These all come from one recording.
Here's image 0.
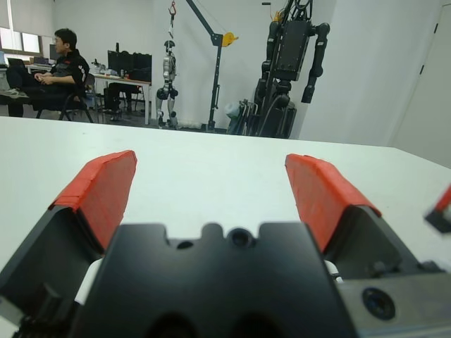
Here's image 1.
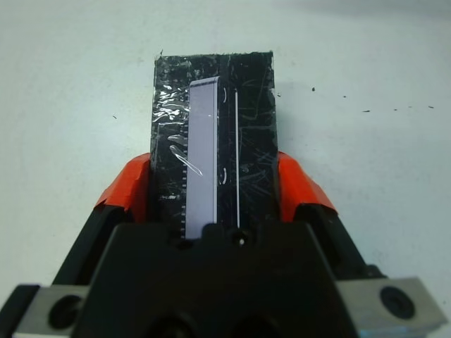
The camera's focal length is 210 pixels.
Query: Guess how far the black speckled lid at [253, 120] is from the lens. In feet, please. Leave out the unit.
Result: 0.4
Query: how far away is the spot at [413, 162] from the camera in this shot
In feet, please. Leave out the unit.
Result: 0.4
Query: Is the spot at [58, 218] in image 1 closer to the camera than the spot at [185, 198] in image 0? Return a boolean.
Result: true
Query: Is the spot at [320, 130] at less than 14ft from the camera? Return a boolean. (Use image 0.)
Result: true
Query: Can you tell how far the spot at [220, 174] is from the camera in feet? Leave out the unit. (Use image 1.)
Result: 0.3
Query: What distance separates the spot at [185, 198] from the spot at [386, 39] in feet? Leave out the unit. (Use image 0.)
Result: 10.0
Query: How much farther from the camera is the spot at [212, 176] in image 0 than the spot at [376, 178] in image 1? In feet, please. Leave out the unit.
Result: 1.0
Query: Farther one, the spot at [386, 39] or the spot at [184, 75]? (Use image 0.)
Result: spot at [184, 75]
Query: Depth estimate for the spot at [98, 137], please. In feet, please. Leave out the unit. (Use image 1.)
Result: 0.5
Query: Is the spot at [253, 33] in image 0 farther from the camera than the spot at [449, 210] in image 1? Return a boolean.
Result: true
